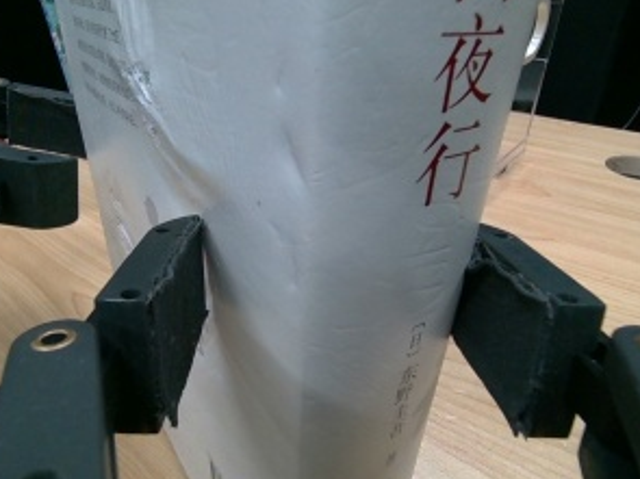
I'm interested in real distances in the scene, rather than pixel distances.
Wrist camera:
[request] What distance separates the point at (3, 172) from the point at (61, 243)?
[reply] about 8.4 in
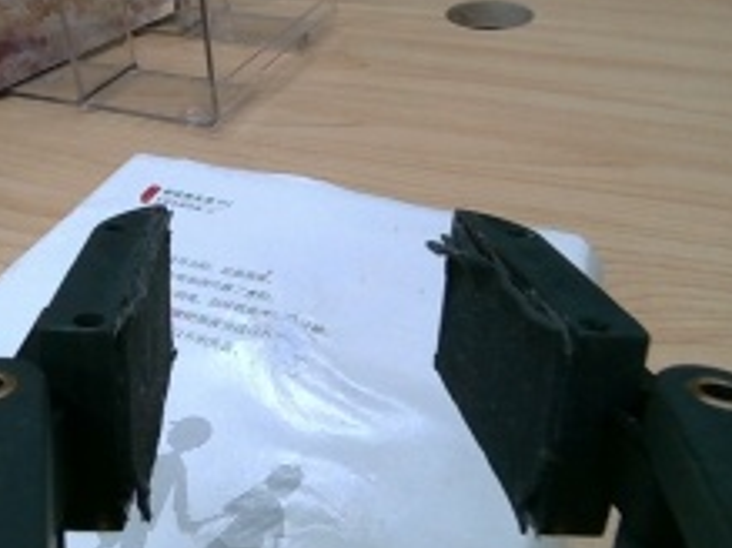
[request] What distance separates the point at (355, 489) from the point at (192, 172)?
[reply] about 5.0 in
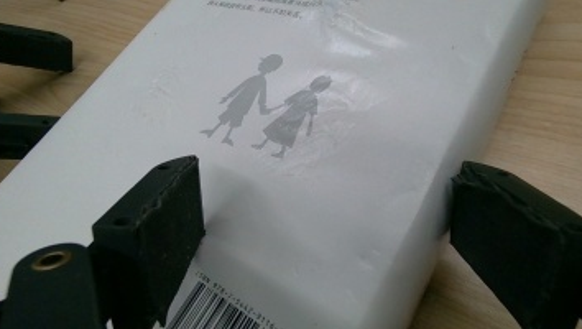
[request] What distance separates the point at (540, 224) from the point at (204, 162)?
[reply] about 3.6 in
